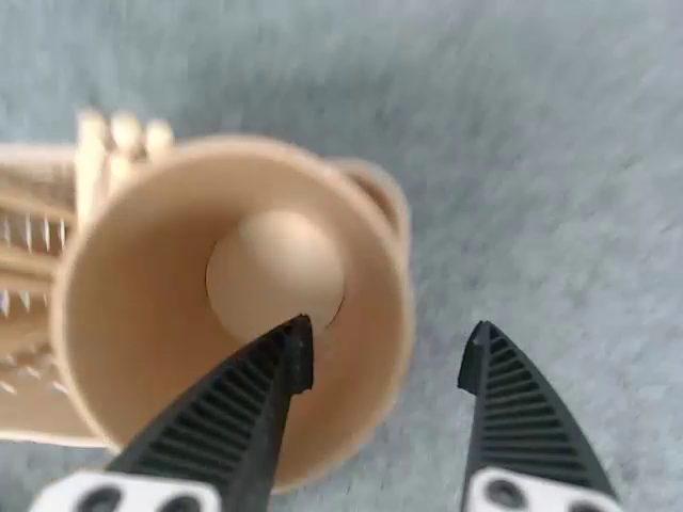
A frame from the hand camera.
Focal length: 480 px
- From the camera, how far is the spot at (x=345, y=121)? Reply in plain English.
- 29.2 centimetres or so.
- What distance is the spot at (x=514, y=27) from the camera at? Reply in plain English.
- Maybe 30.9 centimetres.
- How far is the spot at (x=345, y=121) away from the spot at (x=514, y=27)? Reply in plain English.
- 12.7 centimetres
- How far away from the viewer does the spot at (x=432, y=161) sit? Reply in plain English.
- Maybe 29.9 centimetres.
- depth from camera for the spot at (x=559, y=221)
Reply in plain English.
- 31.0 centimetres, roughly.
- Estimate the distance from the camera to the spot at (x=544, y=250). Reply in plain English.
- It's 30.9 centimetres away.
